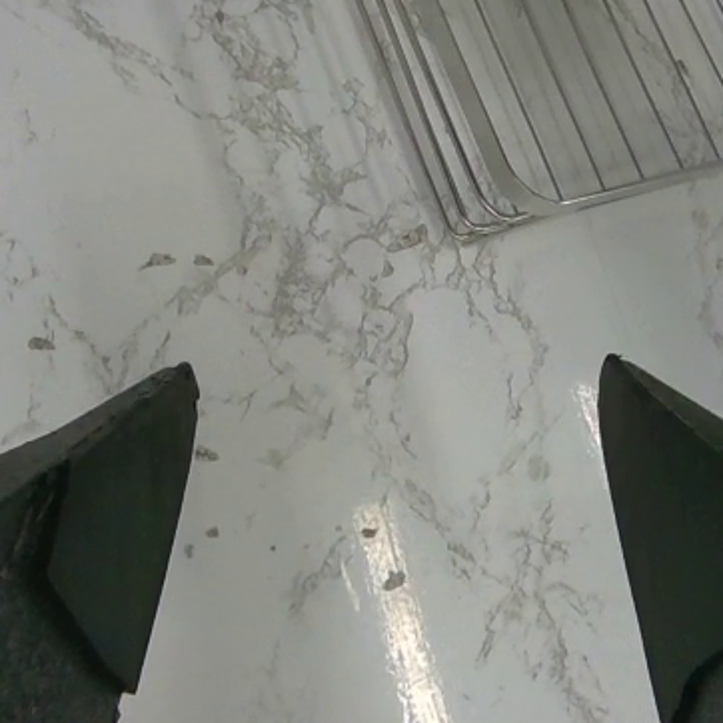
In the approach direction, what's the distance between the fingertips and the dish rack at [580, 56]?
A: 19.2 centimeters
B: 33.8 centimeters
B: 33.8 centimeters

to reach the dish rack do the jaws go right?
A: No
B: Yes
B: Yes

